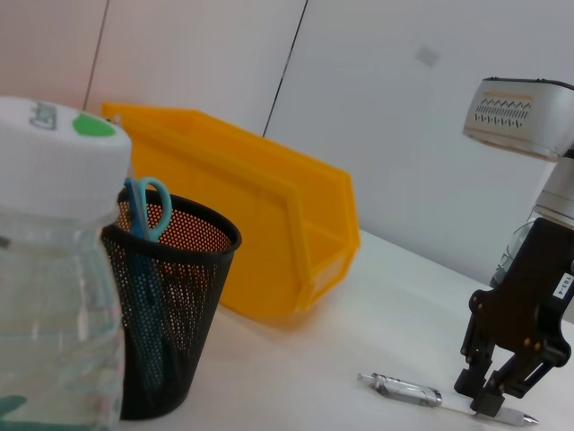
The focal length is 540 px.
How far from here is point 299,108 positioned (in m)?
0.86

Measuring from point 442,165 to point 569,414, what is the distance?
399 mm

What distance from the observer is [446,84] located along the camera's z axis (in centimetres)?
77.0

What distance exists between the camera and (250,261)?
0.42 meters

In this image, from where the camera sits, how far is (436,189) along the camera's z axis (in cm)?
79.7

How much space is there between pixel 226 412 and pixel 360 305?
0.25 m

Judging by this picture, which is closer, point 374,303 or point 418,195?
point 374,303

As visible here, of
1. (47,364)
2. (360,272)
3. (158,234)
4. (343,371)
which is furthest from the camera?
(360,272)

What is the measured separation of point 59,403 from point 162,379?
184mm

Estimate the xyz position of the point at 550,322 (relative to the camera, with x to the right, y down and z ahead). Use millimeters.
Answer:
(181, 71, 371)

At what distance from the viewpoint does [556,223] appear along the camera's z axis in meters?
0.36

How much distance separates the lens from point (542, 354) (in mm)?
364

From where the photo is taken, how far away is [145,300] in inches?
11.12

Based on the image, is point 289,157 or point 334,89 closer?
point 289,157

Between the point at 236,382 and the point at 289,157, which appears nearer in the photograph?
the point at 236,382

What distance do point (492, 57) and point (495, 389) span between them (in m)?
0.50

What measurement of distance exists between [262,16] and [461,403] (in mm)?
535

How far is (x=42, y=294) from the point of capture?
0.392 feet

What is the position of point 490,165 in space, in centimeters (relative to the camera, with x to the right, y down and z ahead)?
(29.1, -7.2, 76.6)

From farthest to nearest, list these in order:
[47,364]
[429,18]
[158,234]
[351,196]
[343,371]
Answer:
[429,18]
[351,196]
[343,371]
[158,234]
[47,364]

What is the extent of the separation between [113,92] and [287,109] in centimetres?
37.7

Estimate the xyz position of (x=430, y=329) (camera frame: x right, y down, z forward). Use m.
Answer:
(0.149, 0.112, 0.549)

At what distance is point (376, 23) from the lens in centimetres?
79.1
